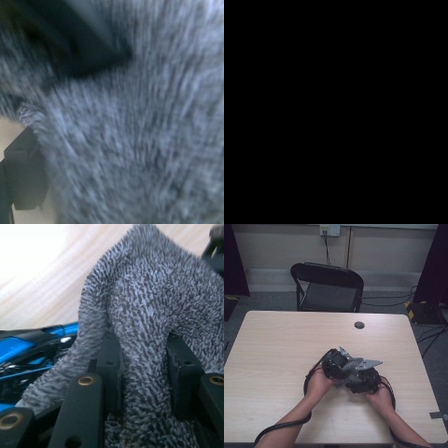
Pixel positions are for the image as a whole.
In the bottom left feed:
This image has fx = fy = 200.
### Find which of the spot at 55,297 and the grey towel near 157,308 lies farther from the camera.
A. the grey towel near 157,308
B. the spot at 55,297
B

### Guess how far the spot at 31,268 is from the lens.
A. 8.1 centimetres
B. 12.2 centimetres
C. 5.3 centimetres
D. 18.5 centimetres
D

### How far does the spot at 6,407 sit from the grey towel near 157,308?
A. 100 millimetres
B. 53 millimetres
A

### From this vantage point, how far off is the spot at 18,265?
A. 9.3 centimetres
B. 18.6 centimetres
B

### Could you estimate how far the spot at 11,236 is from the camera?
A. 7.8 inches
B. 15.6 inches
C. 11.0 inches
A

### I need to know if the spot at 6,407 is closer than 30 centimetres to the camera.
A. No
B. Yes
B

